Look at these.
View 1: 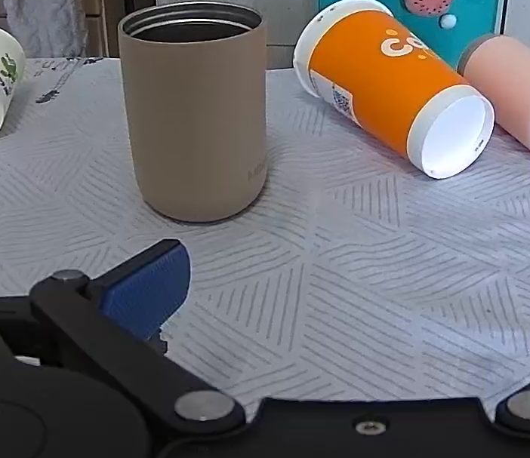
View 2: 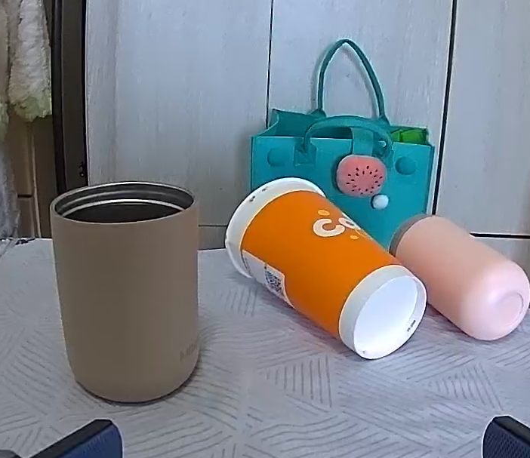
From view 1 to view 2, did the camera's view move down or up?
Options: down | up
up
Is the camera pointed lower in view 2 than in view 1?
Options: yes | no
no
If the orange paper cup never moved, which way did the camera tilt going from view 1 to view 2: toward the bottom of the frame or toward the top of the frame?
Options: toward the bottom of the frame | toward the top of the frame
toward the top of the frame
